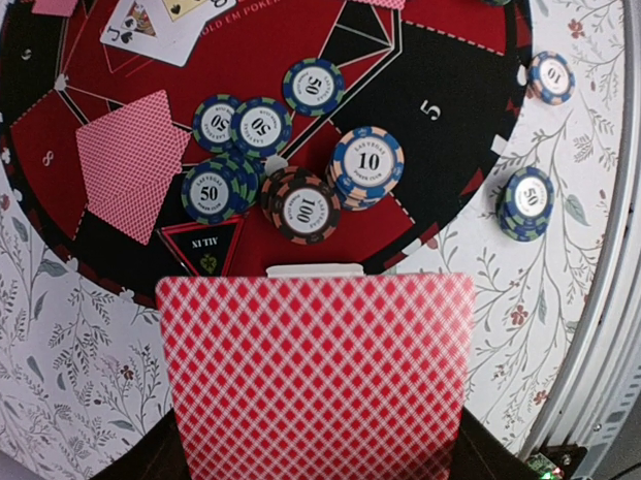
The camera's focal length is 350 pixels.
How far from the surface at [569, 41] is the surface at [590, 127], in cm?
~7.0 cm
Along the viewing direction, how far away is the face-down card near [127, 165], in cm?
~22.7 cm
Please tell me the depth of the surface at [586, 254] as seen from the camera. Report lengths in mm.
~227 mm
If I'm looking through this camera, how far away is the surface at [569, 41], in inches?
~7.8 in
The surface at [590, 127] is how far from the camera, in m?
~0.210 m
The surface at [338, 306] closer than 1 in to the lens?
No
